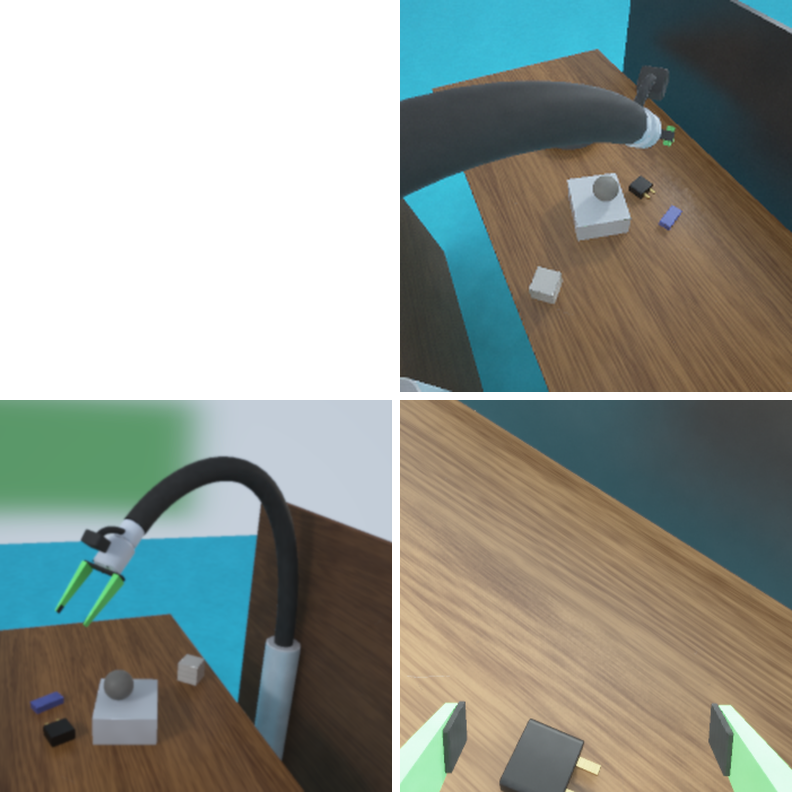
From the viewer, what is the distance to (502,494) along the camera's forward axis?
475 mm

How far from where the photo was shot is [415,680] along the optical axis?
35.8 cm

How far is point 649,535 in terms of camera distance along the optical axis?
467 millimetres

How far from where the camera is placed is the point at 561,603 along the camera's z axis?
16.16 inches

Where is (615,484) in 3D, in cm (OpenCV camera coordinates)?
(2.7, -15.5, 68.1)

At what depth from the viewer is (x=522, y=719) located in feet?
1.15

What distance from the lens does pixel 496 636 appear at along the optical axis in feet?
1.27

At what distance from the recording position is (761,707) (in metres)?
0.38

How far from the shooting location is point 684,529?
2.136ft

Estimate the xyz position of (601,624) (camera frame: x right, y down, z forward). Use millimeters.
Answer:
(5, 23, 404)

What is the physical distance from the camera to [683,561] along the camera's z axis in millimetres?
453
